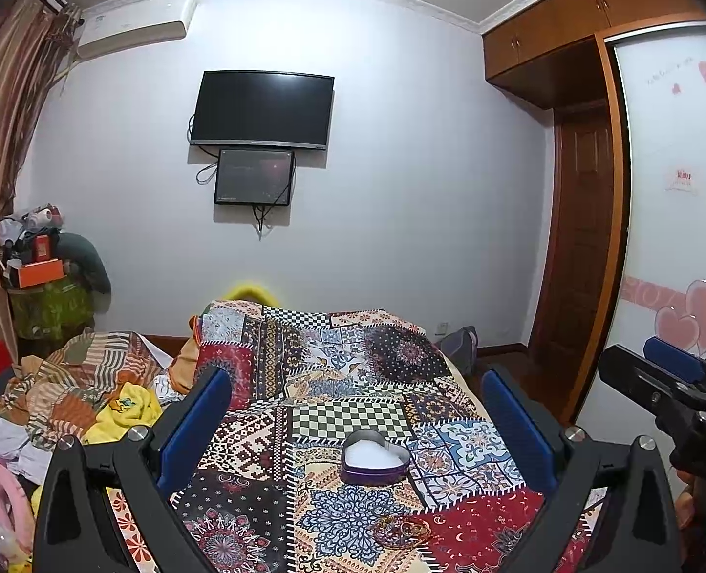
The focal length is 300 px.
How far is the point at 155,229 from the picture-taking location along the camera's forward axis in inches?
54.11

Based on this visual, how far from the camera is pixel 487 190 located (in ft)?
5.922

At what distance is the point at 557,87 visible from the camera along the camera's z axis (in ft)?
4.389

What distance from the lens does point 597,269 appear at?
1.488 meters

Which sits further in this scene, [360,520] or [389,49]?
[389,49]

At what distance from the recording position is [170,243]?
142.0cm

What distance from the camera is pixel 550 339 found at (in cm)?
187.6

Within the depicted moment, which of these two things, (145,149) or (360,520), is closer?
(360,520)

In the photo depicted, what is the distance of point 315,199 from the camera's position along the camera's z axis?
5.145ft

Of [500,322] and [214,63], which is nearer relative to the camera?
[214,63]

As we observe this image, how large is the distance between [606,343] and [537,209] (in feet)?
4.419

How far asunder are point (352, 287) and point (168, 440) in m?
1.678

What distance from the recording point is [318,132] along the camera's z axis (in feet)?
4.658

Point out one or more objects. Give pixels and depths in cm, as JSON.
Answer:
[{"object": "patchwork cloth", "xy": [258, 439], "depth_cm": 41.4}, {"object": "open heart-shaped tin", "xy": [374, 460], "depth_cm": 37.7}]

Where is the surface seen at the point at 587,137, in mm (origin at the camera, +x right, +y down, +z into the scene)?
(1662, -1057, 1448)

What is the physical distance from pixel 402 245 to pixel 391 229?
0.395 ft

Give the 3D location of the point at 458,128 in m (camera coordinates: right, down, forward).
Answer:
(0.676, -1.019, 1.655)

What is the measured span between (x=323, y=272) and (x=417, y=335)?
0.792 metres
